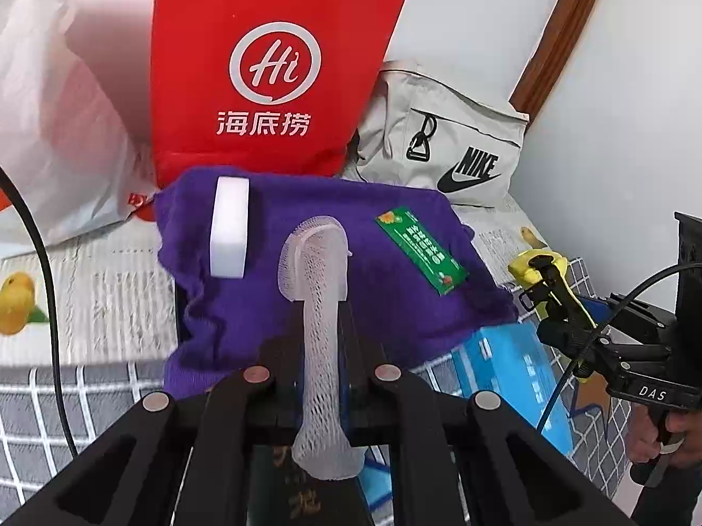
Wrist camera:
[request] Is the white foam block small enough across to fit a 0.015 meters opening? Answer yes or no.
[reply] No.
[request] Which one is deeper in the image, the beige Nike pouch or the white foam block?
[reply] The beige Nike pouch is farther.
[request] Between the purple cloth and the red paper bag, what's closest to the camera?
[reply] The red paper bag is closer to the camera.
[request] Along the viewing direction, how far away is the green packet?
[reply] The green packet sits about 0.369 meters away.
